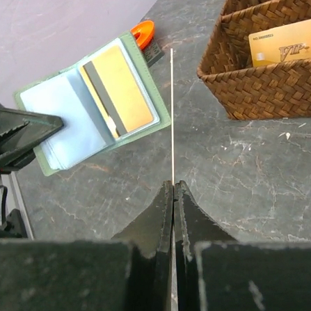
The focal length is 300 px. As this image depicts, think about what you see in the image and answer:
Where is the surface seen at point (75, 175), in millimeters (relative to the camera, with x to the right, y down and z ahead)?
(-137, 34, 533)

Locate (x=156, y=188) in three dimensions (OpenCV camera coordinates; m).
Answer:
(0.002, 0.043, 0.386)

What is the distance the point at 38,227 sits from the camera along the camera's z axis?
1.713 feet

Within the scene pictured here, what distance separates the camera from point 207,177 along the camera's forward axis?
0.341 m

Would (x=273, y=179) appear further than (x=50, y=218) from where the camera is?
No

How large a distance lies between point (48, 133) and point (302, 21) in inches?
11.44

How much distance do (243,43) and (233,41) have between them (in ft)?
0.040

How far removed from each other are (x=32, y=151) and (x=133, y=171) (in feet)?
0.464

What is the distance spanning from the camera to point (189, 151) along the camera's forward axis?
38.0 centimetres

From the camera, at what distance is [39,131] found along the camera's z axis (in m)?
0.324

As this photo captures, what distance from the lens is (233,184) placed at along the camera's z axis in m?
0.313

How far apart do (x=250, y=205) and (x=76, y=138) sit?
192mm

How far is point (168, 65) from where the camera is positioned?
0.523 m

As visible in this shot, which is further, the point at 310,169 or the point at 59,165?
the point at 59,165

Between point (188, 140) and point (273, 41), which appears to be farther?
point (188, 140)

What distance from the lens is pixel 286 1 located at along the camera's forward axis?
292mm

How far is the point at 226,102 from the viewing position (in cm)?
33.3
